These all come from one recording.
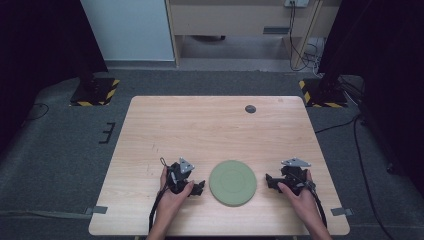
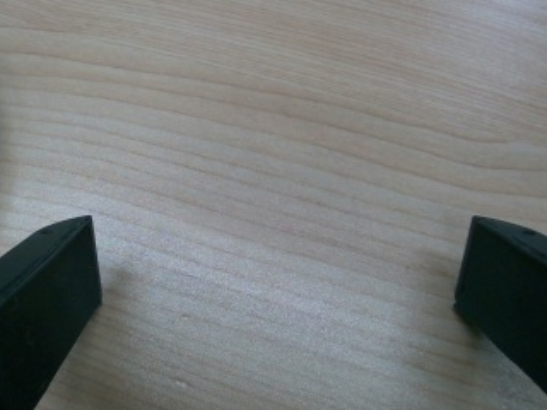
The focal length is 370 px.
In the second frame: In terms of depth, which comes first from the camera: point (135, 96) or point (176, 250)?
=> Point (176, 250).
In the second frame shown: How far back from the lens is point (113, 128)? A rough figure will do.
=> Its depth is about 12 cm.
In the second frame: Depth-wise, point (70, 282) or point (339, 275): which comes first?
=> The nearer one is point (70, 282).
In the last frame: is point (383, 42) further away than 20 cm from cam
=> No
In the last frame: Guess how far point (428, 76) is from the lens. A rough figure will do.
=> About 13 cm.
